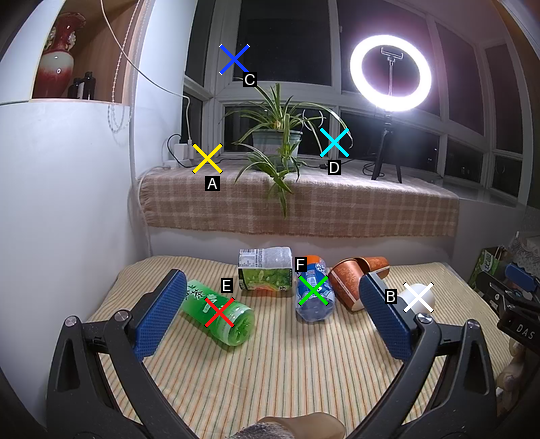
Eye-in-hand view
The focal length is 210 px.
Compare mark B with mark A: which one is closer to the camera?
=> mark B
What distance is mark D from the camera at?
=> 110.0 cm
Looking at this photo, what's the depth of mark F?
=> 29.2 cm
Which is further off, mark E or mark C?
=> mark C
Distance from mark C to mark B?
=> 132.4 cm
